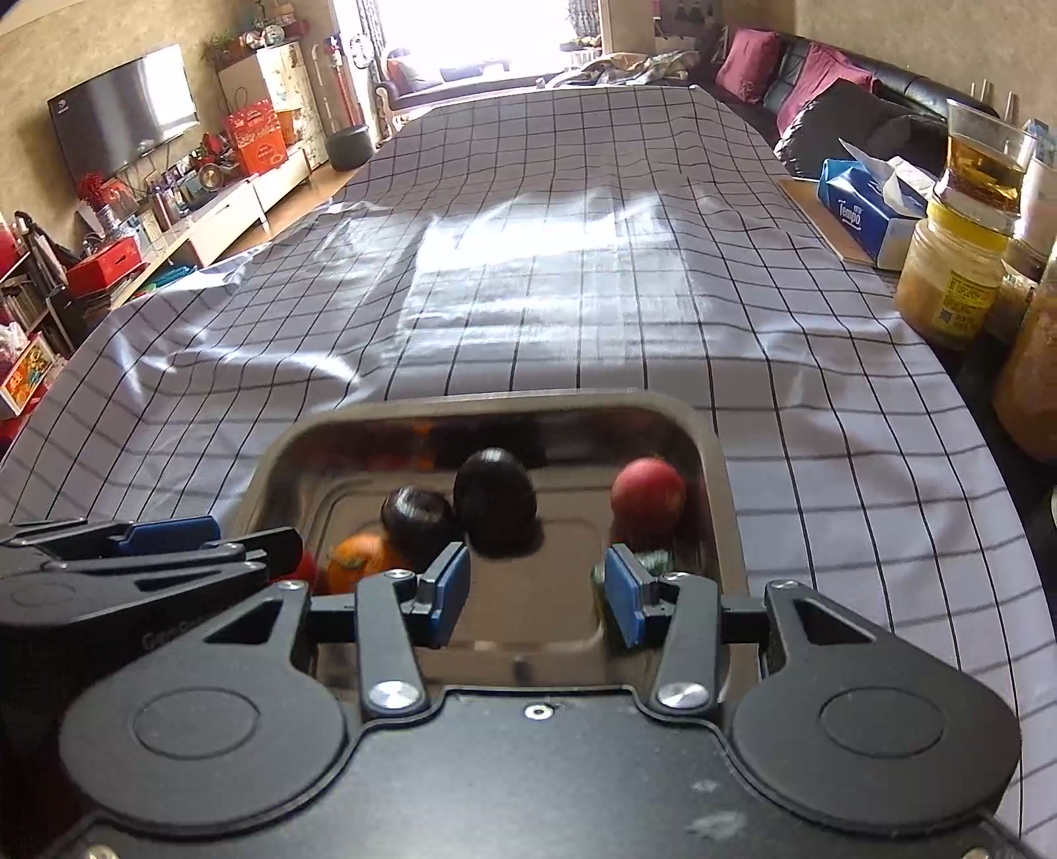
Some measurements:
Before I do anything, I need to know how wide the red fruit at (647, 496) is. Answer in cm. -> 3
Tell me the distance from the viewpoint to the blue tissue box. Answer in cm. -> 39
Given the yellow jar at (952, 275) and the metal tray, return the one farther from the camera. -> yellow jar
